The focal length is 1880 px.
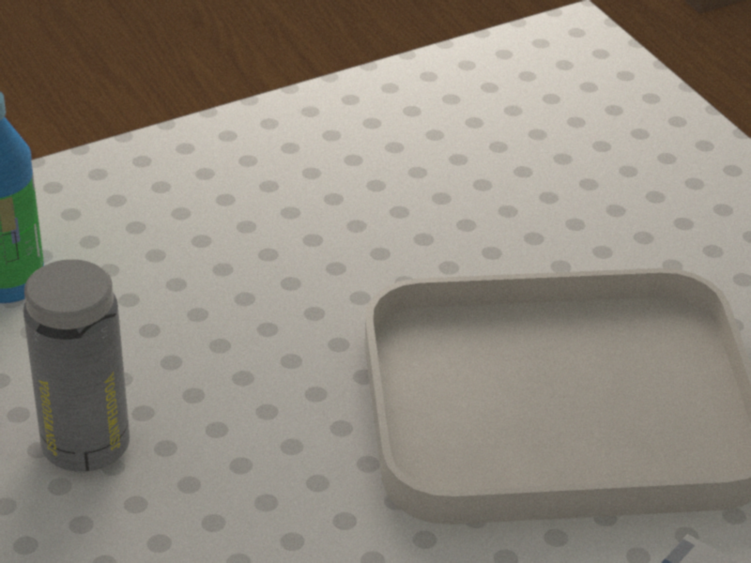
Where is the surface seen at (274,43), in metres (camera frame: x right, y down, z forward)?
(-0.156, -0.367, 2.899)

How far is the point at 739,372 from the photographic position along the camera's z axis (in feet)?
4.537

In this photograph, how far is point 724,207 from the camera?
155.7 centimetres

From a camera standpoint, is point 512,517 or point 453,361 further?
point 453,361

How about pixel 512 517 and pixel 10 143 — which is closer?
pixel 512 517

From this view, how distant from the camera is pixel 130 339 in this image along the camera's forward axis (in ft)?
4.654

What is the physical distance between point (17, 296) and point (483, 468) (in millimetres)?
392

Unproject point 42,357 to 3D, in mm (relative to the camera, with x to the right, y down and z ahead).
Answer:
(-220, 50, 1241)

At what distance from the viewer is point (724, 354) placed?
141.5cm

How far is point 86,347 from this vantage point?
4.046ft

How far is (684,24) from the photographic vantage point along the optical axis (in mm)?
2964

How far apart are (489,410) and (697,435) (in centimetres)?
15.0

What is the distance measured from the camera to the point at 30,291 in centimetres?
123.0

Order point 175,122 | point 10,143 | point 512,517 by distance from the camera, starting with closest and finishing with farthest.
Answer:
point 512,517, point 10,143, point 175,122

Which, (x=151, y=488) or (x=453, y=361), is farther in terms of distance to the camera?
(x=453, y=361)

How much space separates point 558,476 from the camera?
1.315 meters

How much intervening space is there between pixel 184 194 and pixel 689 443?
0.476m

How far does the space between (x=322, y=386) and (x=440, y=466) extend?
4.68 inches

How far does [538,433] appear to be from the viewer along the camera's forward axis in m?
1.347

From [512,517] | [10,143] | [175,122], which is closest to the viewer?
[512,517]

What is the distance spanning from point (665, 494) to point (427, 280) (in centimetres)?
26.4

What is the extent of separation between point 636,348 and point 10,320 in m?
0.475

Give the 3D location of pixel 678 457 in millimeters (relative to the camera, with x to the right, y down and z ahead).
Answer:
(214, 125, 1332)
